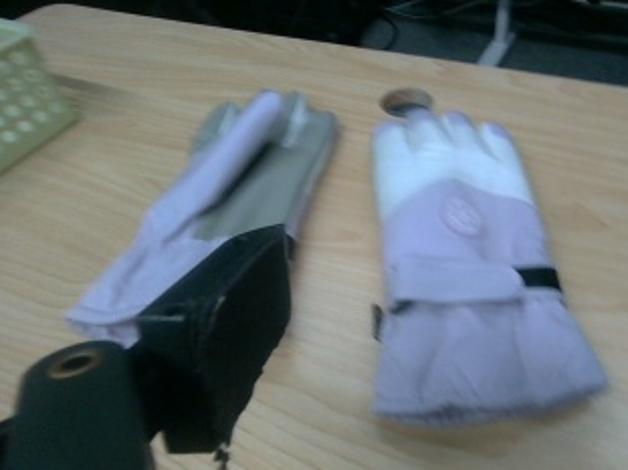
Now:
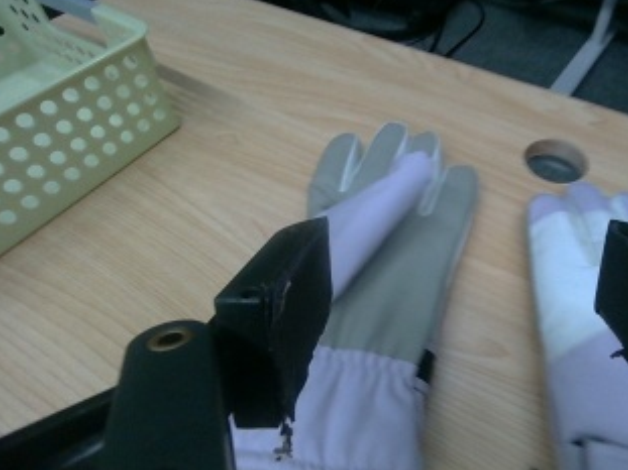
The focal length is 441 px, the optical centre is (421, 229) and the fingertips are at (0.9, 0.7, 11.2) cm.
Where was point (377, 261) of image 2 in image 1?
[245, 182]
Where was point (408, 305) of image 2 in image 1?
[268, 206]
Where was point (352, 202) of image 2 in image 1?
[218, 141]
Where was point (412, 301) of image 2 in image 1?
[272, 202]
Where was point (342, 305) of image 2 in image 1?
[216, 214]
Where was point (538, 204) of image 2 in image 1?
[379, 126]
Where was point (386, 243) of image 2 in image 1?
[252, 166]
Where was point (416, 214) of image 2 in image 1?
[279, 146]
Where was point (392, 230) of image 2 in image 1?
[255, 157]
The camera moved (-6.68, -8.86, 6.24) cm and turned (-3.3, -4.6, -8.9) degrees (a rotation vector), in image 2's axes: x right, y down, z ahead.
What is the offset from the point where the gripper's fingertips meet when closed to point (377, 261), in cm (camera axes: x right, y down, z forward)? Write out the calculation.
In image 1: (245, 182)
Lens distortion: small
Without the rotation = (245, 182) rotated by (3.3, 4.6, 8.9) degrees = (294, 134)
Disparity in y = 134 - 261 = -127 px
Pixels from centre = 134 - 229 = -95 px
Depth = (focal length × move down - pixels from centre × move ahead) / disparity = (441 × (-8.86) - (-95) × 6.24) / (-127) = (-3907.26 - (-592.8)) / (-127) = -3314.46 / (-127) = 26.1 cm
Right of the camera = (x - centre x) × depth / focal length = (377 - 421) × 26.1 / 441 = -2.6 cm
Down from the camera = (y - centre y) × depth / focal length = (261 - 229) × 26.1 / 441 = 1.9 cm
From the fingertips = (right, down, depth) - fingertips = (-2.6, 1.9, 26.1) - (0.9, 0.7, 11.2) = (-3.5, 1.2, 14.9) cm
Between the fingers? no
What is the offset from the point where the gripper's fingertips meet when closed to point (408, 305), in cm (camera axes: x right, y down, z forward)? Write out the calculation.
In image 1: (268, 206)
Lens distortion: small
Without the rotation = (268, 206) rotated by (3.3, 4.6, 8.9) degrees = (313, 161)
Disparity in y = 161 - 305 = -144 px
Pixels from centre = 161 - 229 = -68 px
Depth = (focal length × move down - pixels from centre × move ahead) / disparity = (441 × (-8.86) - (-68) × 6.24) / (-144) = (-3907.26 - (-424.32)) / (-144) = -3482.94 / (-144) = 24.2 cm
Right of the camera = (x - centre x) × depth / focal length = (408 - 421) × 24.2 / 441 = -0.7 cm
Down from the camera = (y - centre y) × depth / focal length = (305 - 229) × 24.2 / 441 = 4.2 cm
From the fingertips = (right, down, depth) - fingertips = (-0.7, 4.2, 24.2) - (0.9, 0.7, 11.2) = (-1.6, 3.5, 13.0) cm
Between the fingers? no
